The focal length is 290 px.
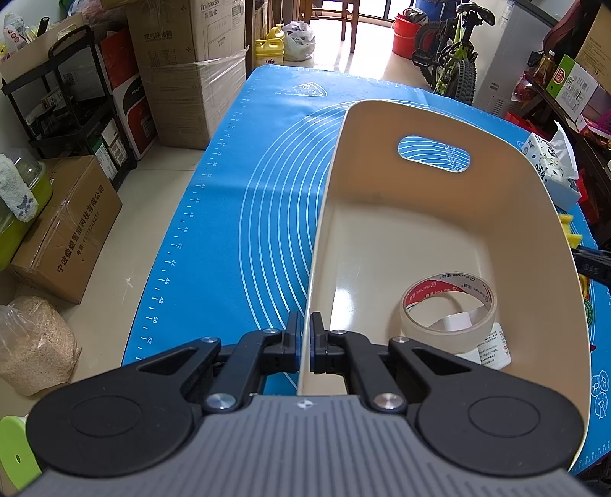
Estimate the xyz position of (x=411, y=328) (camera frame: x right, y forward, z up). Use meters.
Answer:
(0.081, 0.203, -0.060)

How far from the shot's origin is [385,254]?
10.94 inches

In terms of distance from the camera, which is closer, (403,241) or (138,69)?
(403,241)

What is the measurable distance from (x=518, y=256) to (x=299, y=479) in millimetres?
285

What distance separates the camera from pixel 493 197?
0.859 feet

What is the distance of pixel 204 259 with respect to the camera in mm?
263

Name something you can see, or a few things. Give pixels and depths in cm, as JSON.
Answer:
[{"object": "blue mat", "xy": [244, 214], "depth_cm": 29.2}, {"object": "beige basket", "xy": [508, 183], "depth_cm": 23.8}, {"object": "tape roll", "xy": [449, 308], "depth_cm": 23.8}]

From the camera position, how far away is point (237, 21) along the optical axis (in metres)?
0.777

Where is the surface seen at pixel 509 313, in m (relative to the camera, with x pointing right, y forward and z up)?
(0.199, 0.224, -0.063)

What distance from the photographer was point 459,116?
1.472 ft

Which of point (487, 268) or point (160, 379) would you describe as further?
point (487, 268)

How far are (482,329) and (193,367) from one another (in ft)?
0.707

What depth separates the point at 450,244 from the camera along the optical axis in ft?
0.953

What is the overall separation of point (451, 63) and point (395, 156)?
2.621 feet

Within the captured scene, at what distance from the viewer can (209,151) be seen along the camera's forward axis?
0.341 metres

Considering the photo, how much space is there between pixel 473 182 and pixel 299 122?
9.85 inches

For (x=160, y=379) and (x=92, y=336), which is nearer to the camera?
(x=160, y=379)

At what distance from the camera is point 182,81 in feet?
2.407
